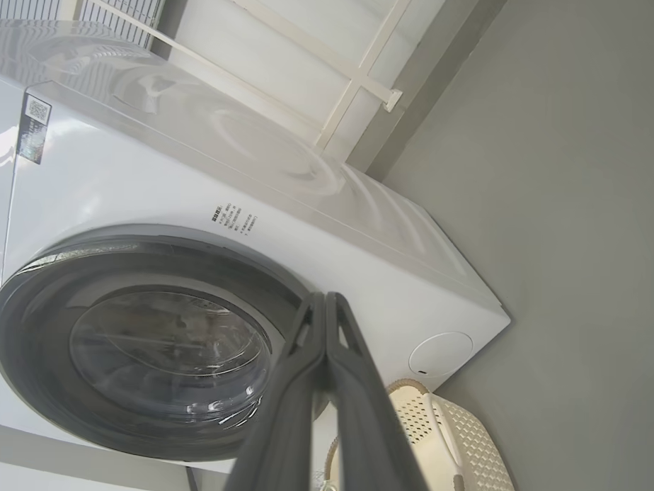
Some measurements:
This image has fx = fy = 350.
Of the basket at (472, 437) and the point at (26, 271), which lies nearer to the camera?
I'd say the point at (26, 271).

Estimate how far the point at (589, 26) lies from the point at (30, 380) in the physical scene. Use inches.
Roughly 45.5 inches in a straight line.

What's the distance from my viewpoint to the point at (381, 79), in inches?
I'd say 51.4 inches.

delta depth the point at (379, 98) vs the point at (589, 26), in inches?
Roughly 21.8 inches.

From the camera, how far is the point at (151, 100), in inches?
It's about 18.6 inches away.

Depth reading at the point at (610, 286), in inches?
That's 18.5 inches.

Depth estimate for the point at (30, 380), please. Use inches.
The camera is 17.7 inches from the point at (30, 380).

